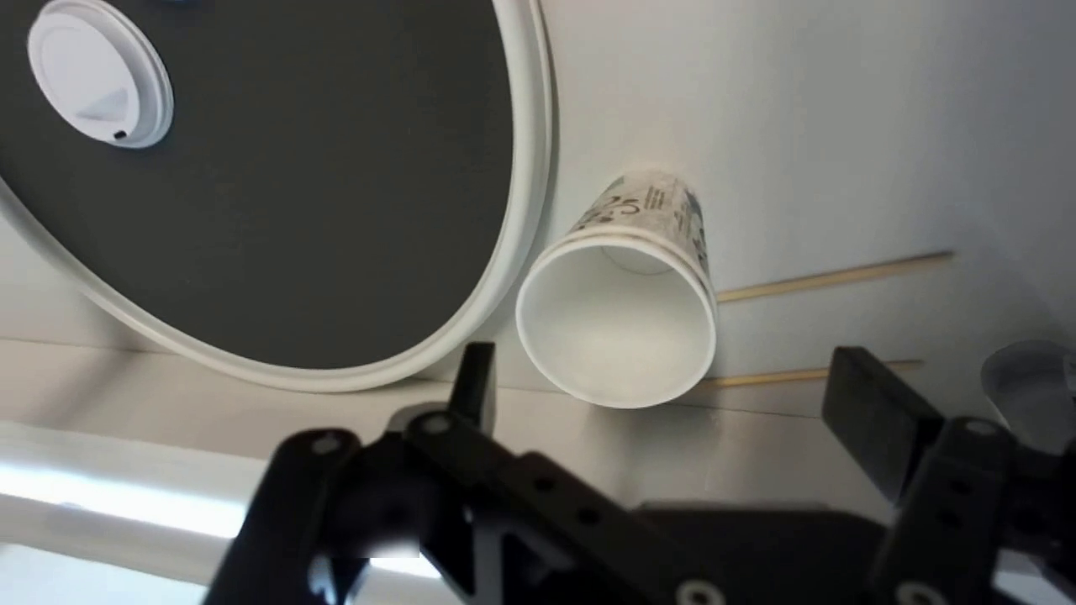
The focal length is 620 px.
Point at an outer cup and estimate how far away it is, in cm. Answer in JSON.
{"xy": [614, 303], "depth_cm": 31.1}
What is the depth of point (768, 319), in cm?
38.3
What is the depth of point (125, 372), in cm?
55.1
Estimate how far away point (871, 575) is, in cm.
7.3
